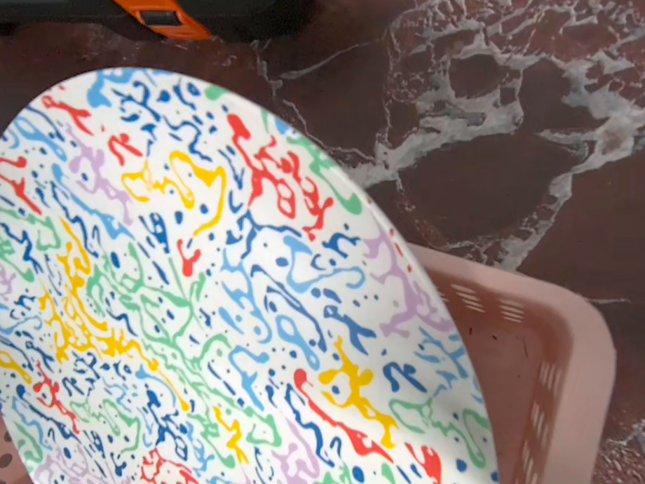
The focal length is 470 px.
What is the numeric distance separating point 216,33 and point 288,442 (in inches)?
8.03

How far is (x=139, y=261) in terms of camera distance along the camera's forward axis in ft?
0.610

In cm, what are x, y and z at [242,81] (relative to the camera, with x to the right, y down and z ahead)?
(-4.4, -8.4, 28.5)

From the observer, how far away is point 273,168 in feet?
0.474

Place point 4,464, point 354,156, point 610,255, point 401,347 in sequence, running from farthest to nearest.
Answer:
point 4,464, point 354,156, point 610,255, point 401,347

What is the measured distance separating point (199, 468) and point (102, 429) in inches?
2.38

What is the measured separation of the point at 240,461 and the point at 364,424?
0.200 ft

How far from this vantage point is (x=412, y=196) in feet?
0.759

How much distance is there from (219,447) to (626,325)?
173 millimetres

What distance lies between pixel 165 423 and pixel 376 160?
0.496ft

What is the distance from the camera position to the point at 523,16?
0.738ft

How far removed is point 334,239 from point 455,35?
0.480ft

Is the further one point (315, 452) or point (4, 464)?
point (4, 464)

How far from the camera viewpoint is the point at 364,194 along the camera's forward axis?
0.131m

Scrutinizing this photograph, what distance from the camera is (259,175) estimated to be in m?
0.149

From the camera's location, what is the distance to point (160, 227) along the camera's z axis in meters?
0.176

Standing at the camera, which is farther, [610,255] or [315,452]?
[610,255]

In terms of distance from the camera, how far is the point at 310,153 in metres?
0.134

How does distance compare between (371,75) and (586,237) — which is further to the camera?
(371,75)

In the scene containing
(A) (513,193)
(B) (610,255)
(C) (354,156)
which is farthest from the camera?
(C) (354,156)

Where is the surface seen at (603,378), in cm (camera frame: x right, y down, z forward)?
(7.3, 3.3, 11.5)

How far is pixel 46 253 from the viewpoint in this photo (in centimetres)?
21.4

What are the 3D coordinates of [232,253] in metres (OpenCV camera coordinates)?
(-0.030, 0.004, 0.164)
